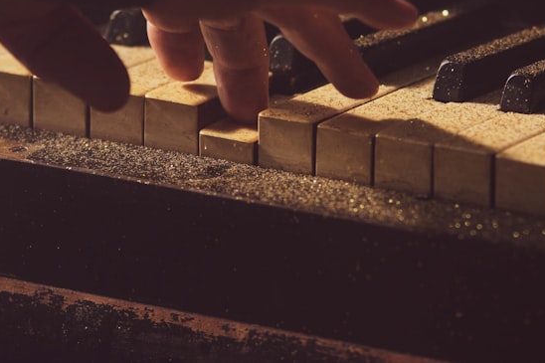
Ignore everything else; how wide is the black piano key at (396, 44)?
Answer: 1.3 centimetres
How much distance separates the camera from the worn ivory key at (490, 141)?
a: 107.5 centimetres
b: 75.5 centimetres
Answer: b
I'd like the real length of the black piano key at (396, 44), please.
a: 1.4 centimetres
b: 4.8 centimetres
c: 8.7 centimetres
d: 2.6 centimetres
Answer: c
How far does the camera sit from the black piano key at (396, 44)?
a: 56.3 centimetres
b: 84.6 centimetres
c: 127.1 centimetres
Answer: b
